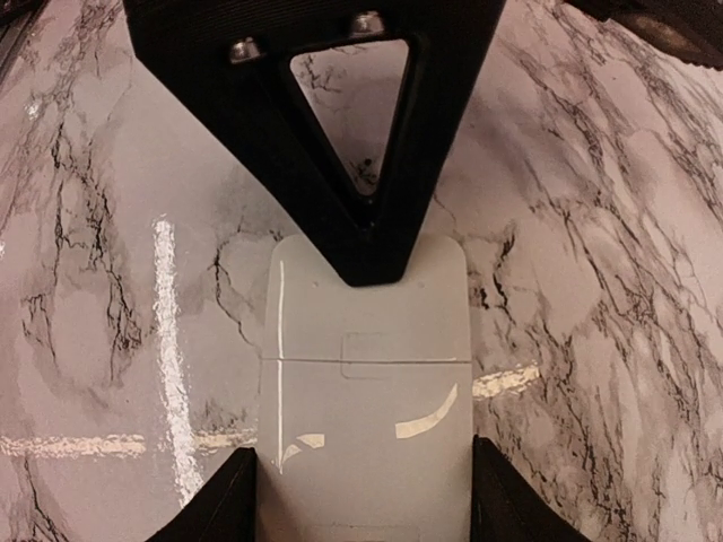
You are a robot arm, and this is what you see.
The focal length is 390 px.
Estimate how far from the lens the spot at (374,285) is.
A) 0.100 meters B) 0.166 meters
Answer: A)
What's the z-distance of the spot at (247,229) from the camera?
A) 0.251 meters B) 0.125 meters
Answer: B)
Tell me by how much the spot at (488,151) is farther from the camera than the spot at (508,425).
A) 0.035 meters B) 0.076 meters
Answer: A)
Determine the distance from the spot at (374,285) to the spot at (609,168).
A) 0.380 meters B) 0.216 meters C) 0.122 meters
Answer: C)
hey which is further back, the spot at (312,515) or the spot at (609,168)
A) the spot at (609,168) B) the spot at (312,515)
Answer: A)
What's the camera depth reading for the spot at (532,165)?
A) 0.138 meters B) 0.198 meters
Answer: A)
